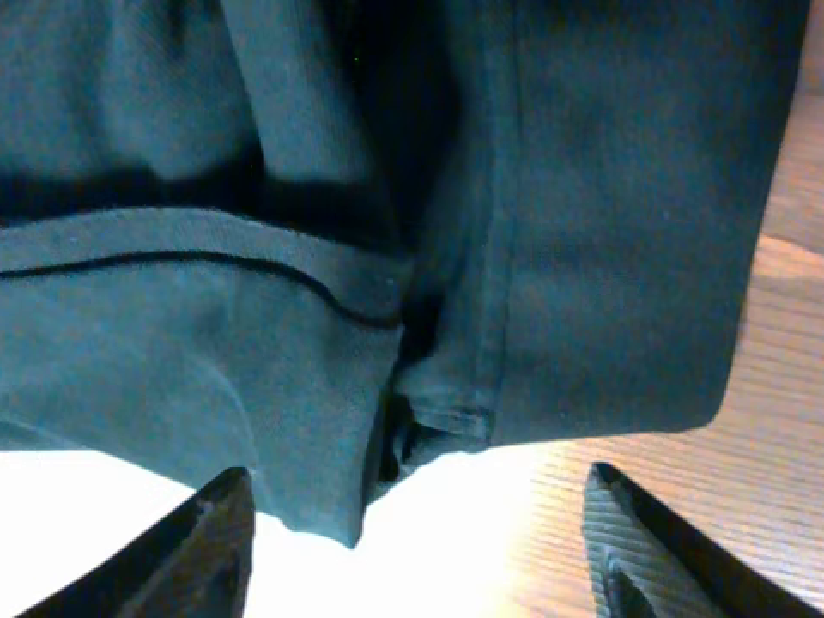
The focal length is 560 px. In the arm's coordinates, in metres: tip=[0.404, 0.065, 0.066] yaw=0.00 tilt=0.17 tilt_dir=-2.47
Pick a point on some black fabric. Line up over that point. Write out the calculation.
Black fabric: pixel (315, 241)
Spot straight below the gripper: (451, 301)
Offset right in the picture: about -0.033 m
Offset up in the picture: about 0.023 m
Picture right, in the arm's axes = (cos(yaw), sin(yaw)) = (cos(0.00), sin(0.00)) = (1.000, 0.000)
Picture up, in the arm's axes = (-sin(yaw), cos(yaw)) = (0.000, 1.000)
Move = offset right * picture right + offset up * picture up = -0.033 * (1.000, 0.000) + 0.023 * (0.000, 1.000) = (-0.033, 0.023) m
Target = tip + move = (0.404, 0.065) + (-0.033, 0.023) = (0.371, 0.088) m
Distance to move = sqrt((-0.033)^2 + 0.023^2) = 0.040 m
Lined up to begin with (within 0.02 m)? 0.040 >= 0.02, so no
